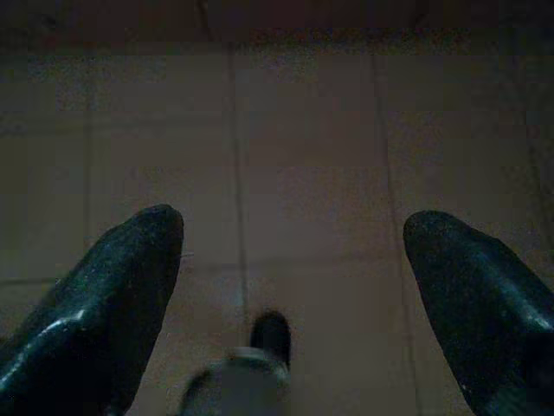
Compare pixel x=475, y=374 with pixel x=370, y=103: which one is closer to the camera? pixel x=475, y=374
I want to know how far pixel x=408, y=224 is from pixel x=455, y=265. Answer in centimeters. 2.6
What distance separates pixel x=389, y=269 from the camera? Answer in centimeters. 67.0
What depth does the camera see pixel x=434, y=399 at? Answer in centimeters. 62.7
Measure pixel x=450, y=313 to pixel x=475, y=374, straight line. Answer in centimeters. 1.3
